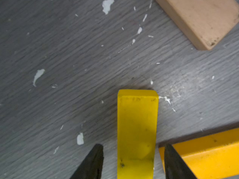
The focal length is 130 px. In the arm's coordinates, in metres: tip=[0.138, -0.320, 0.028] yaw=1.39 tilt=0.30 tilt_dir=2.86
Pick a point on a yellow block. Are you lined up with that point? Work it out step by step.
Yellow block: at (137, 128)
Spot straight below the gripper: (130, 151)
Gap right in the picture ≈ 0.005 m
Gap up in the picture ≈ 0.017 m
Picture right, in the arm's axes = (cos(yaw), sin(yaw)) = (cos(1.39), sin(1.39)) = (0.180, 0.984)
Picture up, in the arm's axes = (-sin(yaw), cos(yaw)) = (-0.984, 0.180)
Move = gap right × picture right + gap up × picture up = 0.005 × (0.180, 0.984) + 0.017 × (-0.984, 0.180) = (-0.016, 0.008) m
Target = tip + move = (0.138, -0.320) + (-0.016, 0.008) = (0.122, -0.312) m
Distance to move = √((-0.016)² + 0.008²) = 0.018 m
Lined up (within 0.02 m)? 0.018 < 0.02, so yes
